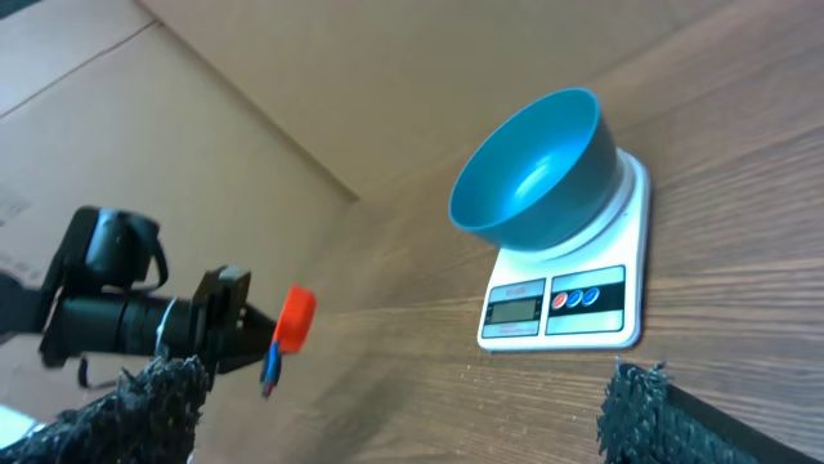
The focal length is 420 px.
> how far forward must the claw go to be level with the orange scoop
Roughly is fine.
263 mm
> How much farther forward along the tool axis is the bowl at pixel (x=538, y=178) than the fingertips? Roughly is fine.
360 mm
> which way to nudge the arm for the bowl, left or right
right
> The gripper needs to line up with the orange scoop; what side-to-side move does that take? Roughly is fine.
left by 107 mm
